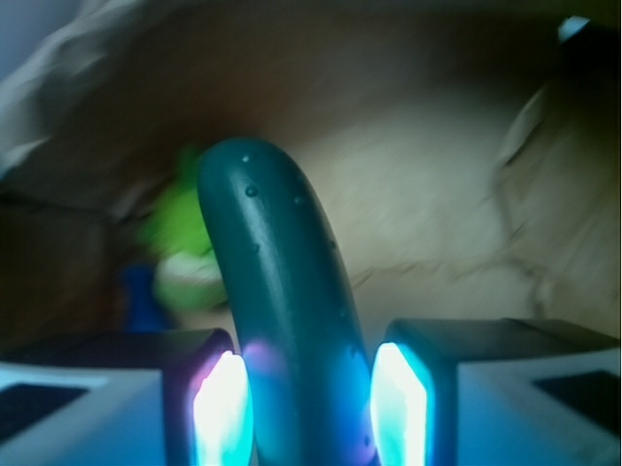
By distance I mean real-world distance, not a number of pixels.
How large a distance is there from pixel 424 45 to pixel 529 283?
0.106 m

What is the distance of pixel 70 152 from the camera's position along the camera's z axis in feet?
0.395

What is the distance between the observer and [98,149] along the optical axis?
0.129 m

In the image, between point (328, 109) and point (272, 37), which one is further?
point (328, 109)

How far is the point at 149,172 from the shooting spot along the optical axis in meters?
0.160

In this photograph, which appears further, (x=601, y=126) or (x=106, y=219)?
(x=106, y=219)

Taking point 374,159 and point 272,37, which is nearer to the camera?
point 272,37

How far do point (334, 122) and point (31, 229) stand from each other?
5.68 inches

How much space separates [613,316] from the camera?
4.29 inches

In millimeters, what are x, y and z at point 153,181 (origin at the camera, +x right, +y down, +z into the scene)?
(-75, -30, 167)

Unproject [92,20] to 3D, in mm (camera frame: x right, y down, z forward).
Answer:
(-53, -57, 77)

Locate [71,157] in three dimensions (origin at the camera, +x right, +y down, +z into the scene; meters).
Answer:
(-0.089, -0.032, 0.123)

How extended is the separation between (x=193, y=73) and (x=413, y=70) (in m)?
0.092

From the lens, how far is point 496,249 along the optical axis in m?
0.128

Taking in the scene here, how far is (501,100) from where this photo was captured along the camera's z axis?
12.8 centimetres

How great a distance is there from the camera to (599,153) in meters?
0.114

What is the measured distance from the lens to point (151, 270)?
17.6cm

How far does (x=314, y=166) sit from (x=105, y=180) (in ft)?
0.325

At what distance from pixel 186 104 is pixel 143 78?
0.026 meters

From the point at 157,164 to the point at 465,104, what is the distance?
0.478 feet

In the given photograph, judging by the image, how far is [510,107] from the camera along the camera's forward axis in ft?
0.418
